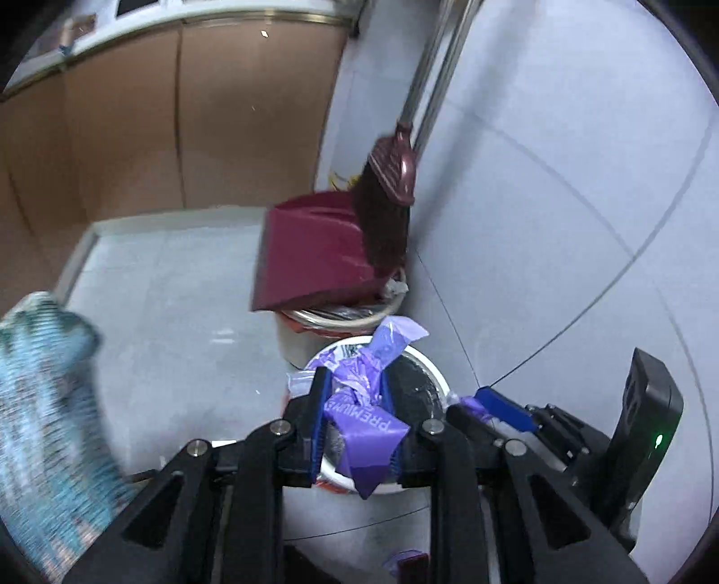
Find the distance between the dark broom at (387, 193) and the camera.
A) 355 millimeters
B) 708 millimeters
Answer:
A) 355 millimeters
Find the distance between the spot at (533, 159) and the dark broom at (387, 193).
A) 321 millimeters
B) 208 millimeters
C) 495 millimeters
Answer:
B) 208 millimeters
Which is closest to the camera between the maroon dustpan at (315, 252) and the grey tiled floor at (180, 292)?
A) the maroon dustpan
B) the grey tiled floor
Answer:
A) the maroon dustpan
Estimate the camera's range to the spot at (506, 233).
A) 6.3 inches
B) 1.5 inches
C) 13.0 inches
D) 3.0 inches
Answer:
C) 13.0 inches
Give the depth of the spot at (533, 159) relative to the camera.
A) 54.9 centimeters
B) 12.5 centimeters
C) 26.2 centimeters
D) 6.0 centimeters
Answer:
C) 26.2 centimeters
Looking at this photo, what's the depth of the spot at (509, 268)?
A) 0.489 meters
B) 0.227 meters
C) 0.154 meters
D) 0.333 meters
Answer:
D) 0.333 meters
